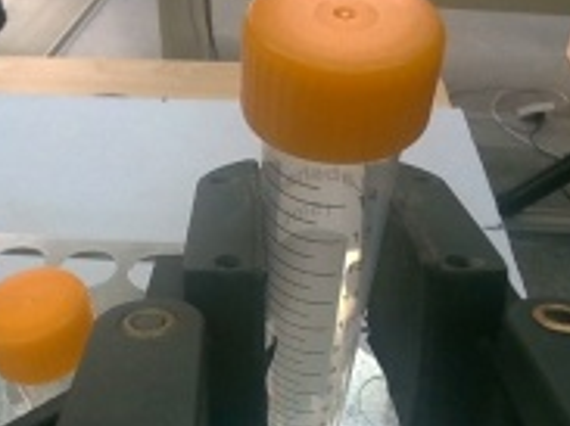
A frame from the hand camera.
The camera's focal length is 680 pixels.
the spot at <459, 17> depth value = 2391 millimeters
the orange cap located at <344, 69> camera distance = 55 millimeters
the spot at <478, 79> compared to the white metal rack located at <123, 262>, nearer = The white metal rack located at <123, 262>
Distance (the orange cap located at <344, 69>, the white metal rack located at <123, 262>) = 173 millimeters
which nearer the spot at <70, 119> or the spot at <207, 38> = The spot at <70, 119>
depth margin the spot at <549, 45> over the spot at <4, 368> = 2117 millimeters
